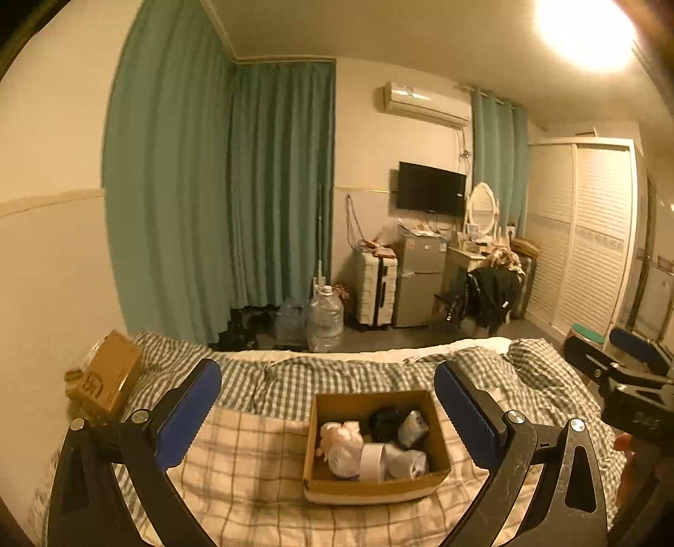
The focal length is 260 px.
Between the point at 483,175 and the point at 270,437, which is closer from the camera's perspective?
the point at 270,437

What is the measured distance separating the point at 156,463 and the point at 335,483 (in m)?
0.32

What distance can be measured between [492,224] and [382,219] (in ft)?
3.53

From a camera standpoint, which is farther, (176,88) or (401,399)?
(176,88)

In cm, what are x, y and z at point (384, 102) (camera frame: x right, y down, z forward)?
(48.7, -159.6, 179.6)

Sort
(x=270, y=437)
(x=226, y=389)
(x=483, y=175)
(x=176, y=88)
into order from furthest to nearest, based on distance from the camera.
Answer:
(x=483, y=175) > (x=176, y=88) > (x=226, y=389) > (x=270, y=437)

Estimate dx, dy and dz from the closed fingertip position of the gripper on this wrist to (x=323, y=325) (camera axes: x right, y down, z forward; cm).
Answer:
(-3.7, 25.8, 176.9)

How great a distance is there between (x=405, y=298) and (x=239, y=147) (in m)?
1.82

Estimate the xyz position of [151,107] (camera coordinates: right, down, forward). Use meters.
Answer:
(-0.765, -0.774, 0.716)

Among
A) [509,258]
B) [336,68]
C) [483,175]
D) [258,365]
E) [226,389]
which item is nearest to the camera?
[226,389]

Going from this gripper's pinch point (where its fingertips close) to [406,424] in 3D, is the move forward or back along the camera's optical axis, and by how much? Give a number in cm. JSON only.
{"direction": "forward", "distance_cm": 27.1}

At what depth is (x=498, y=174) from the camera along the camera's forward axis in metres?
1.88

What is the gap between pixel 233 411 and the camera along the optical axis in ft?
1.51

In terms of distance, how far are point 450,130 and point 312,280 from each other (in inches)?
74.97

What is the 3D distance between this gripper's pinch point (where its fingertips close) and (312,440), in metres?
0.33

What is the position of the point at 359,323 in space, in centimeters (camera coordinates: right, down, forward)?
(24.4, 29.8, 203.3)

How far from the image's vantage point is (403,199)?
2.07 meters

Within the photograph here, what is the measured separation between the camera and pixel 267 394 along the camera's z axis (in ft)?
1.74

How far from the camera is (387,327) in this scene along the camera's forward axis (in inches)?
84.12

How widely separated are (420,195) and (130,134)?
210.7 centimetres

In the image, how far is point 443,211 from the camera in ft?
6.82

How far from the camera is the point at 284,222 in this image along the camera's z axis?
2156 mm

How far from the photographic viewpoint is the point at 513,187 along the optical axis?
6.413ft

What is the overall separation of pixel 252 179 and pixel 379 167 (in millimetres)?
1078

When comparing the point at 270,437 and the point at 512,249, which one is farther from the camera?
the point at 512,249

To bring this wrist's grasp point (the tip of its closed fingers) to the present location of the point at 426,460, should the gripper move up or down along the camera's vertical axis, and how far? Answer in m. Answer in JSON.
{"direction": "down", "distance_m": 0.245}

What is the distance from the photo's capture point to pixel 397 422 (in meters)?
0.42
